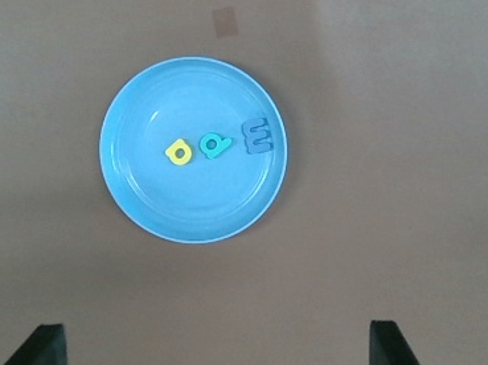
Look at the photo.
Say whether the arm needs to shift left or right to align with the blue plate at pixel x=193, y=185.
left

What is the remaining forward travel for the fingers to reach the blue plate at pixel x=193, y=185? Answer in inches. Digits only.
15.6

